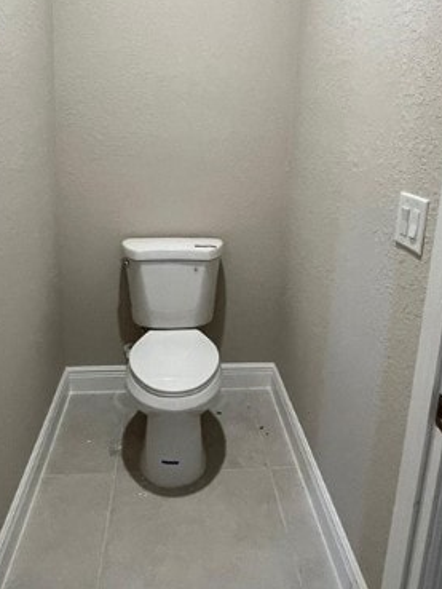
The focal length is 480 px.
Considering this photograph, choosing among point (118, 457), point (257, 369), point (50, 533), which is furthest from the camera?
point (257, 369)

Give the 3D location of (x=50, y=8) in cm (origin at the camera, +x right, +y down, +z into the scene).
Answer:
(-62, -104, 160)

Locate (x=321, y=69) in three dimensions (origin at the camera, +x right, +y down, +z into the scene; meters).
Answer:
(0.33, -0.76, 1.52)

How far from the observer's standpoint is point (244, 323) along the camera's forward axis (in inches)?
86.1

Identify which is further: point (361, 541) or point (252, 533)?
point (252, 533)

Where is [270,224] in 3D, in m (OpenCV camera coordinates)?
(0.21, -0.32, 2.02)

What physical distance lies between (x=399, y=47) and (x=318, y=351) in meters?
0.97

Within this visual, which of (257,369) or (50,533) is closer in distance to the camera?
(50,533)

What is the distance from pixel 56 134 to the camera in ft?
5.83

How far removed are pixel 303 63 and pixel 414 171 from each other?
983 millimetres

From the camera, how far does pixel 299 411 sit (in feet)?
6.25

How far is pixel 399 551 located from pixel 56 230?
1.57 metres

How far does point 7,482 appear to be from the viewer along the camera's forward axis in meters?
1.42

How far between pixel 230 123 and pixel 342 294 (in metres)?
0.88

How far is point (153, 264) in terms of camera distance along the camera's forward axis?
1.86m

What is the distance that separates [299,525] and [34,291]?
1138mm

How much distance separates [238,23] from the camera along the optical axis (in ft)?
5.60

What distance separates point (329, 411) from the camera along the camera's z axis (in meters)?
1.54

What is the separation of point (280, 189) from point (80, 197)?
2.69 ft

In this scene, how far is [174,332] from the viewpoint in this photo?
1.88 metres

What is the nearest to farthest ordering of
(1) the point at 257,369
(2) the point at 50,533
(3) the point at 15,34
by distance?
(3) the point at 15,34 → (2) the point at 50,533 → (1) the point at 257,369

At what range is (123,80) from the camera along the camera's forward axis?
1.73m

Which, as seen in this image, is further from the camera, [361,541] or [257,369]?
[257,369]
